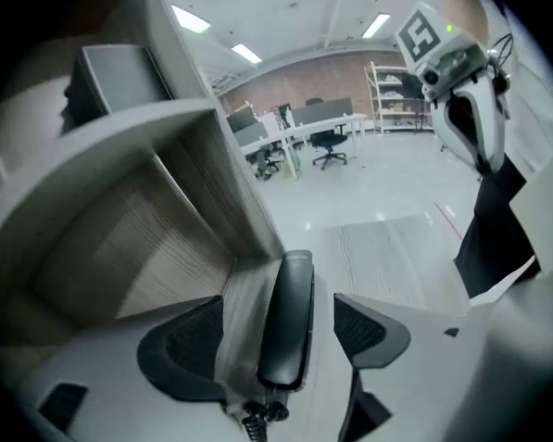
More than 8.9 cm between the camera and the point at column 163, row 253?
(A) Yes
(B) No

A

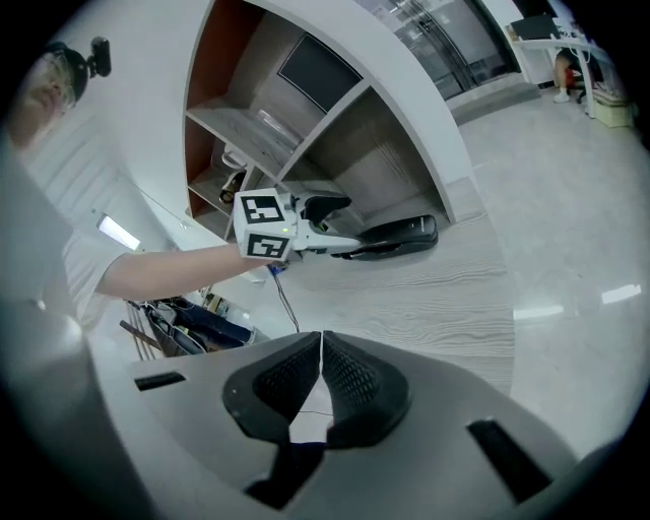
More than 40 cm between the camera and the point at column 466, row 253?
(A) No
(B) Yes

A

